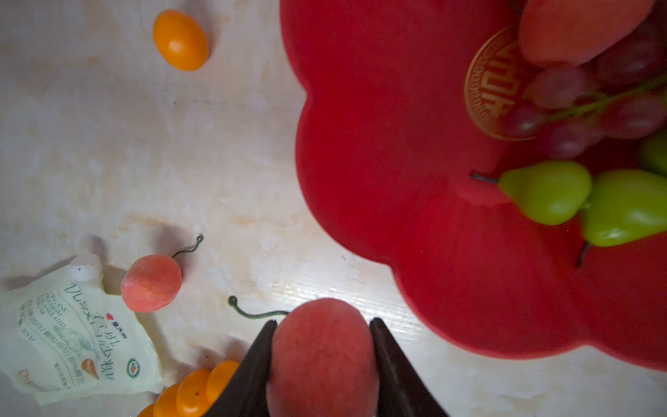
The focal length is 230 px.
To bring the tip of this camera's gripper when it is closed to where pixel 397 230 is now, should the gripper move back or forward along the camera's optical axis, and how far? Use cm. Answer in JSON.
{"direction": "forward", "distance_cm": 3.2}

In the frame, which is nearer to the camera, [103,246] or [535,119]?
[535,119]

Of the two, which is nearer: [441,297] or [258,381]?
[258,381]

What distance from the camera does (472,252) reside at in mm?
130

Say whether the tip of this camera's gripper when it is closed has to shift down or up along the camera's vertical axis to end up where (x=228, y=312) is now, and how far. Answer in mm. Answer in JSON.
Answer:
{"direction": "down", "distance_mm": 44}

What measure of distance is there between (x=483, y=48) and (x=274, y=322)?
168 millimetres

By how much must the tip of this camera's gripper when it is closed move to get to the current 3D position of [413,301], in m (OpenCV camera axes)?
(0.045, -0.003, 0.021)

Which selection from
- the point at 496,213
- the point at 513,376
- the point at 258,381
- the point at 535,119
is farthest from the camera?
the point at 513,376

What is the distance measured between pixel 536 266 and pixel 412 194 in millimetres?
72

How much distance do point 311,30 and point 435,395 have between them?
9.48 inches

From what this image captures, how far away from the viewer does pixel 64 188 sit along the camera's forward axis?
0.753ft

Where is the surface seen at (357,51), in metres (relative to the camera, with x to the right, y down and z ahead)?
(0.018, -0.075, 0.128)

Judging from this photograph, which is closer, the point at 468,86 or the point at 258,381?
the point at 258,381

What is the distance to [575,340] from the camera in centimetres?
10.2

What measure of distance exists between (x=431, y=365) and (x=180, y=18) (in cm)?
28.3

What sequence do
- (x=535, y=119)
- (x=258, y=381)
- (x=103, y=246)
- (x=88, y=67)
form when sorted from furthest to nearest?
(x=103, y=246), (x=88, y=67), (x=535, y=119), (x=258, y=381)

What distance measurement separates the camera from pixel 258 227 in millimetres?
187

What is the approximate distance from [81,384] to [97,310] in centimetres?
11.1

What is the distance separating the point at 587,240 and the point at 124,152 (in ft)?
1.073

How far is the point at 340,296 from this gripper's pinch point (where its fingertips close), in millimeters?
89

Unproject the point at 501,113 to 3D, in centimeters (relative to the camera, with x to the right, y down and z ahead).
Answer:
(10.0, -4.5, 13.3)

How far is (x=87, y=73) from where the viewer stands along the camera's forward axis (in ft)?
0.660

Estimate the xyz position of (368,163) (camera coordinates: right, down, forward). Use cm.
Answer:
(2.5, -1.9, 13.5)

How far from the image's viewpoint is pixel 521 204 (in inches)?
4.83

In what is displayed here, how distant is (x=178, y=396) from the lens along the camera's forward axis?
0.200 meters

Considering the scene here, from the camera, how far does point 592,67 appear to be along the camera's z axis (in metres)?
0.108

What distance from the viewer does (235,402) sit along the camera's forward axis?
0.192 feet
